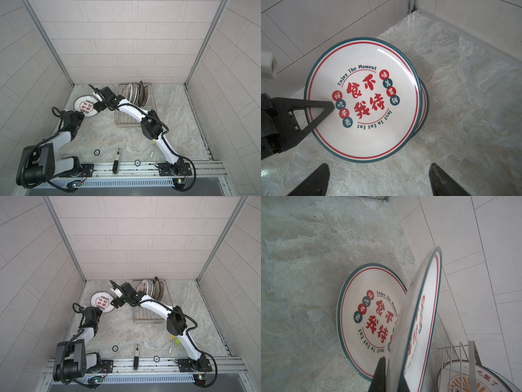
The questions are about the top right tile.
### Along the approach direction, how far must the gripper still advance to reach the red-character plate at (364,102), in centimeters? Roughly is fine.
13 cm

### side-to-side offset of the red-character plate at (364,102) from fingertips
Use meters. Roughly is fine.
left: 0.02 m

